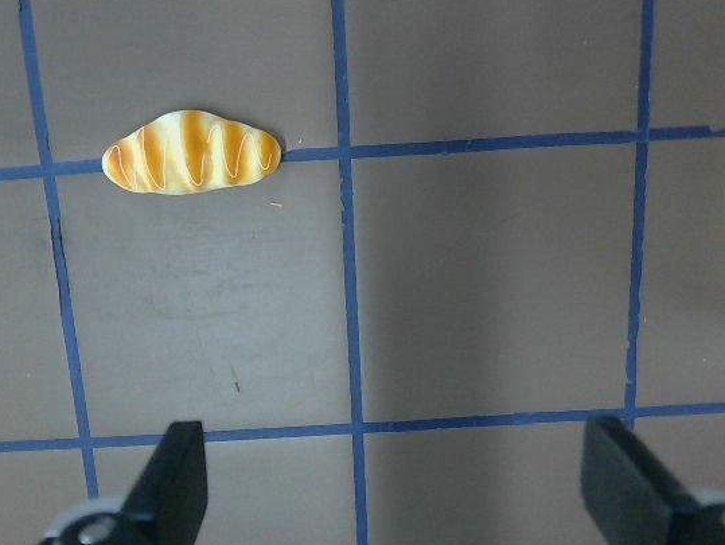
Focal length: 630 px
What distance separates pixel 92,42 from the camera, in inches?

Approximately 19.0 in.

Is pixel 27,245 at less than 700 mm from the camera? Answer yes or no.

yes

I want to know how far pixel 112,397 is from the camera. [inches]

Approximately 21.2 in.

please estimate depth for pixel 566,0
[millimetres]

I'd estimate 488 mm.

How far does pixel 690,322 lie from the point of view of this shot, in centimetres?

54.2 cm.

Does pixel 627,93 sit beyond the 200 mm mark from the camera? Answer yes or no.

yes

